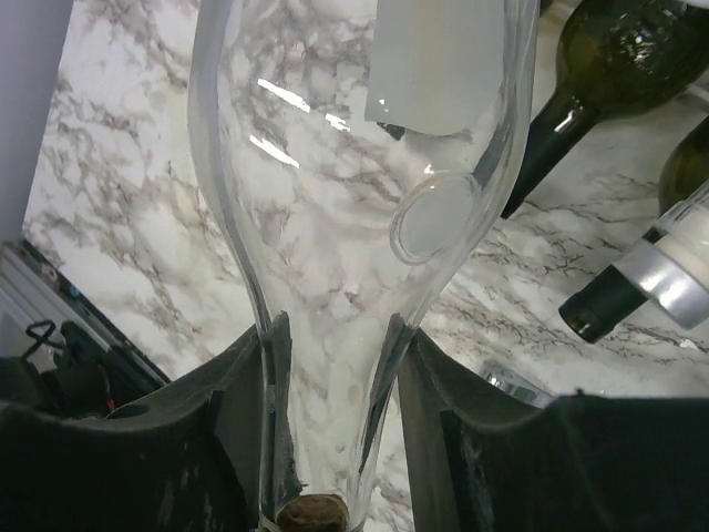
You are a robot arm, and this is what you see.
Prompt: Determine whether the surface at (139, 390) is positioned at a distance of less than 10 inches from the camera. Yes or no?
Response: no

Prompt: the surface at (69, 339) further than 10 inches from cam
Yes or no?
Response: yes

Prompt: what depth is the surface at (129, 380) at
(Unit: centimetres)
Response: Somewhere near 52.5 centimetres.

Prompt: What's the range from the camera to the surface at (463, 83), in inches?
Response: About 4.7 inches.

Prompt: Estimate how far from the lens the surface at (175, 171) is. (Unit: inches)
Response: Estimated at 18.5 inches.

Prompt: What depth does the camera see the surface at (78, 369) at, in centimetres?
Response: Depth: 51.9 centimetres.

